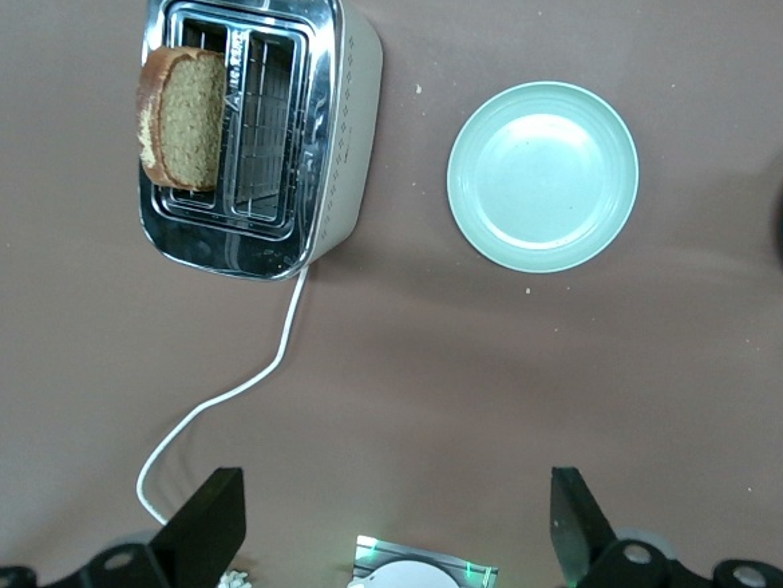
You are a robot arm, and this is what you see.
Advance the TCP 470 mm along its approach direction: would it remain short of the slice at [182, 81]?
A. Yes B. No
B
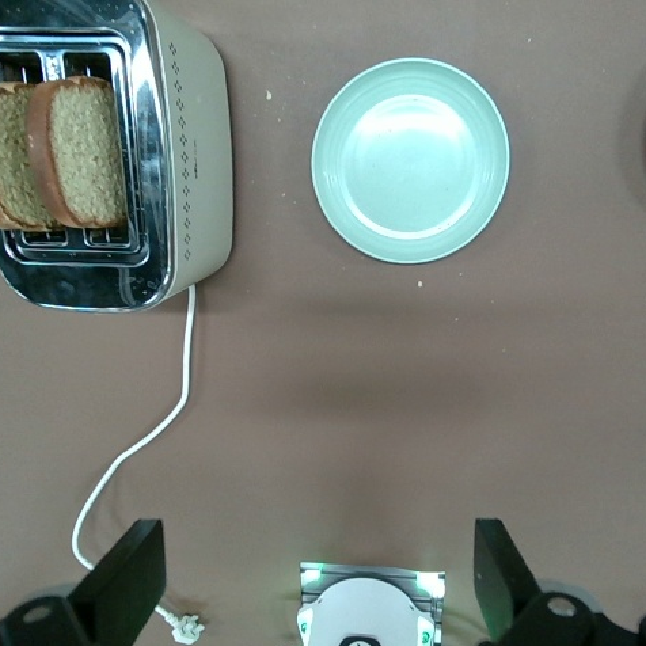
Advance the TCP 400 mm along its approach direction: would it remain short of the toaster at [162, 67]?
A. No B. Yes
A
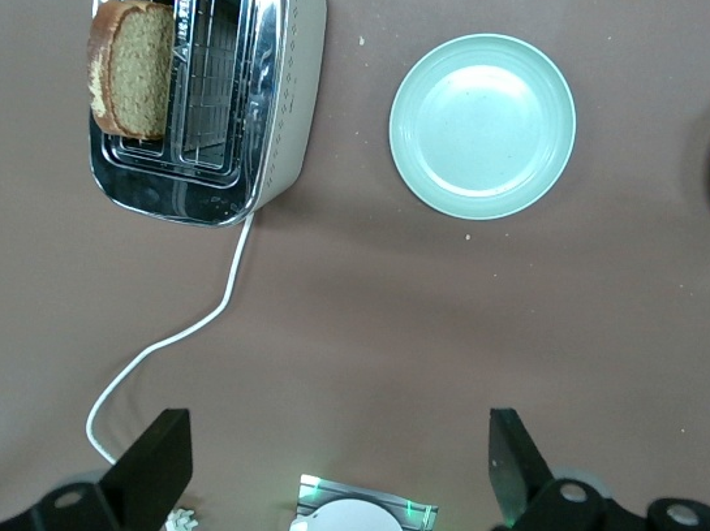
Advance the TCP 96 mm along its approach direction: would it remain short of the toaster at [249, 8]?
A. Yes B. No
A
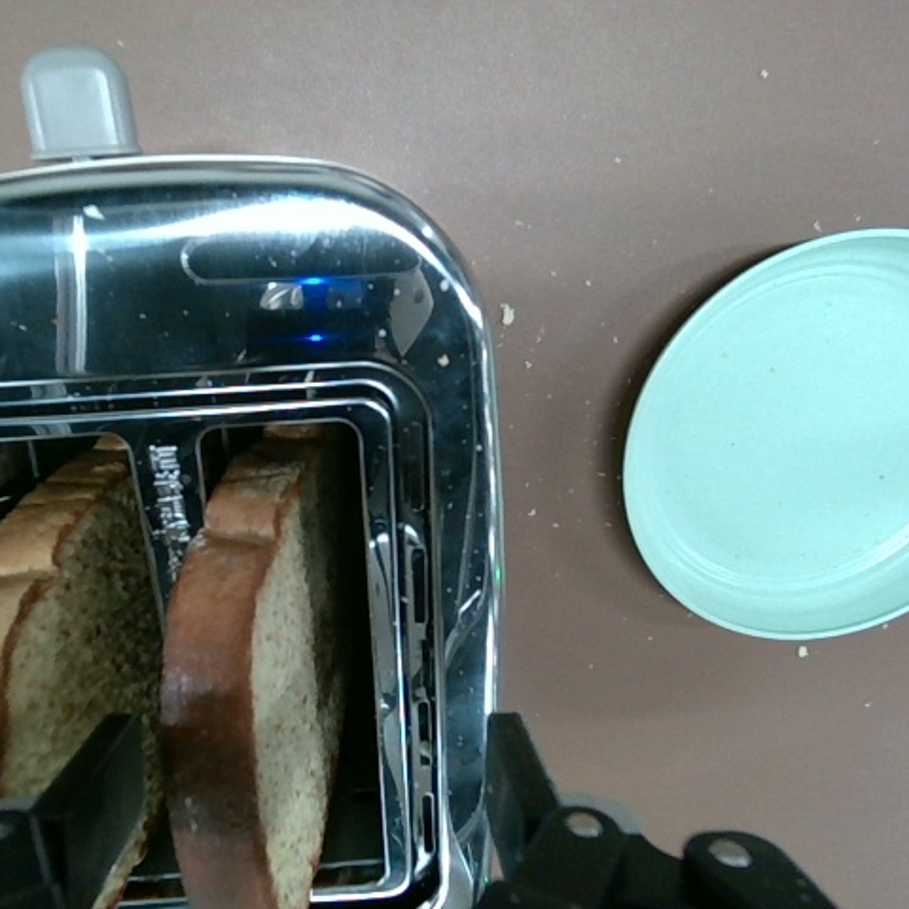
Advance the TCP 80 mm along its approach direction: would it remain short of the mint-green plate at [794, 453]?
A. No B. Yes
B
